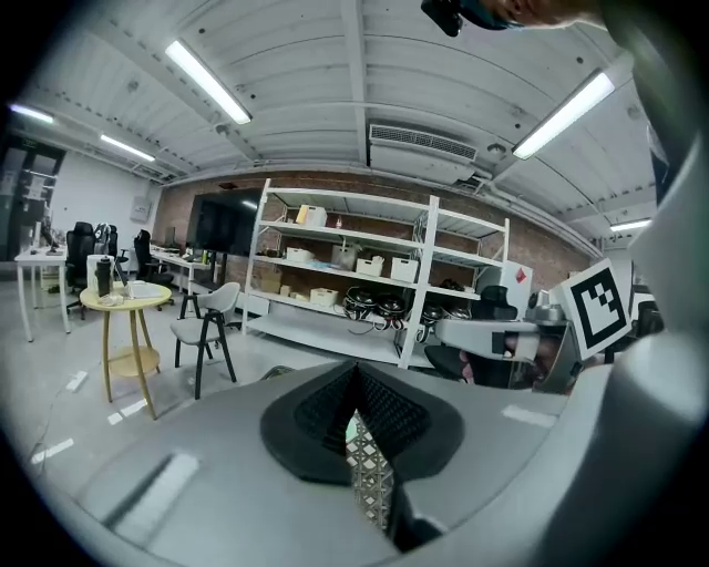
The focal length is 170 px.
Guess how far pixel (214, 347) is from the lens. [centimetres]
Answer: That's 142.9cm.
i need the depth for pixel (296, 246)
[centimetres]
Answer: 242.3cm, roughly.
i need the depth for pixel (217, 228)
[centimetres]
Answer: Around 155.6cm.
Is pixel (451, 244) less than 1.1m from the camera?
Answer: Nope.
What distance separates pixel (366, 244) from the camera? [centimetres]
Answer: About 217.2cm.
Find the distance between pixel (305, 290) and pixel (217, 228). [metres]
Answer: 1.420m
